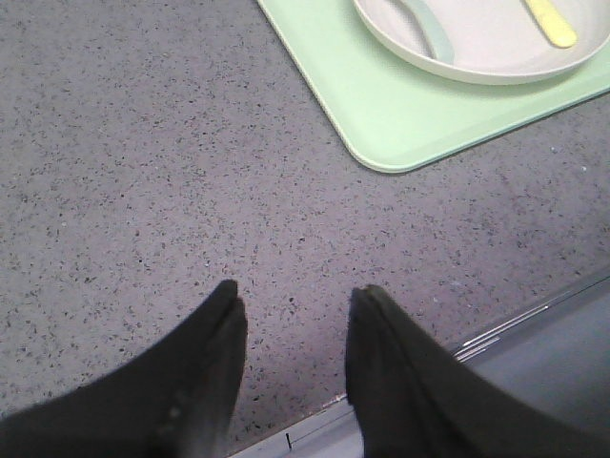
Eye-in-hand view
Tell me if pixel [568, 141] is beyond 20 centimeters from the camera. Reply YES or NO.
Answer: YES
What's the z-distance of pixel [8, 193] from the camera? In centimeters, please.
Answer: 32.2
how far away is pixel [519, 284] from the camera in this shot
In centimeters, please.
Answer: 29.1
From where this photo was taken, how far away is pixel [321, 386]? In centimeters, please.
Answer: 26.1
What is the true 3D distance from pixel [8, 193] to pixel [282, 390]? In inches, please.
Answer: 9.0
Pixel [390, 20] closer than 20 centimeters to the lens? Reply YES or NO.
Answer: NO
